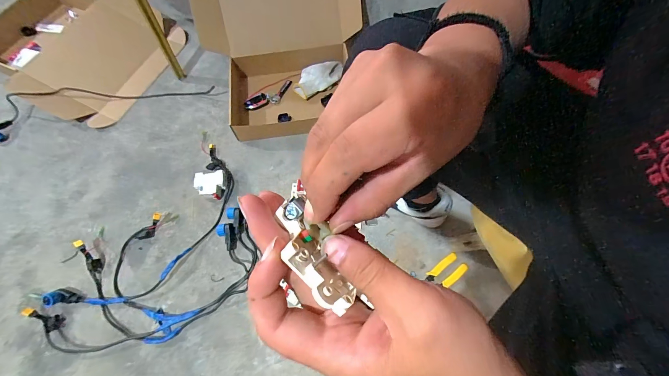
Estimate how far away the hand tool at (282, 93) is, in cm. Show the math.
Edges: (292, 81), (271, 103)
Physical size parallel to the image plane ≈ 10.0 cm
Apparent size = √((292 - 271)² + (103 - 81)²) = 30 px
Focal length ≈ 290 px
Depth = focal length · physical size / apparent size = 290 · 10.0 / 30 = 96.7 cm
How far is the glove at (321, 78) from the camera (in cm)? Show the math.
Edges: (294, 90), (342, 64)
Physical size parallel to the image plane ≈ 18.0 cm
Apparent size = √((342 - 294)² + (90 - 64)²) = 55 px
Depth = focal length · physical size / apparent size = 290 · 18.0 / 55 = 94.9 cm
